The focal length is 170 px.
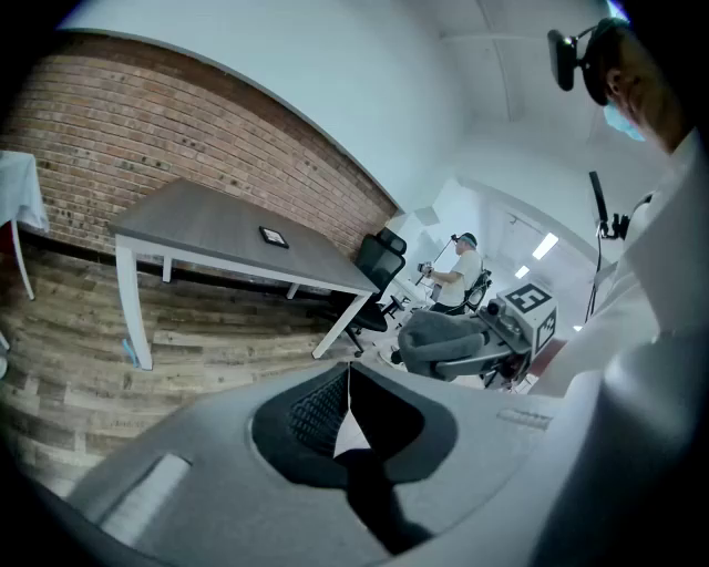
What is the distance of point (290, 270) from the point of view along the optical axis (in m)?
0.608

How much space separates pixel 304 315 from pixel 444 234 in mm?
2439

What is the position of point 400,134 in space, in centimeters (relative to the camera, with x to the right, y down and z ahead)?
(40.5, -124.3, 110.4)

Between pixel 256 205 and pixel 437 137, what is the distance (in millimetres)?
1815

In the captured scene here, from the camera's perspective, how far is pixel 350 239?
1.772m

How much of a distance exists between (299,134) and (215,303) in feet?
4.557

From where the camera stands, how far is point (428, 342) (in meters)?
0.170

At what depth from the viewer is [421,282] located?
9.269 feet

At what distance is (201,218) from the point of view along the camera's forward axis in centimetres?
47.4

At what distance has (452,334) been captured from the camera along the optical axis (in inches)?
6.93

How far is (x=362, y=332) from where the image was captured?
203.4 cm

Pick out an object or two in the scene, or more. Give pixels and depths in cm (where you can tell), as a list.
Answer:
- grey fluffy cloth [443,341]
- black office chair [377,266]: 172.9 cm
- person [456,271]

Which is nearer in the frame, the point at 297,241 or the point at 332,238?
the point at 297,241

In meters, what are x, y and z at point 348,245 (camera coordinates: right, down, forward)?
(-0.041, -0.410, 1.803)

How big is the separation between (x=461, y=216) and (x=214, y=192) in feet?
10.519

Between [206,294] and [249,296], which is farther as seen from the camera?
[249,296]

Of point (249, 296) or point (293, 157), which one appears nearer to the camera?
point (293, 157)

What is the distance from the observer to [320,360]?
1.309 meters
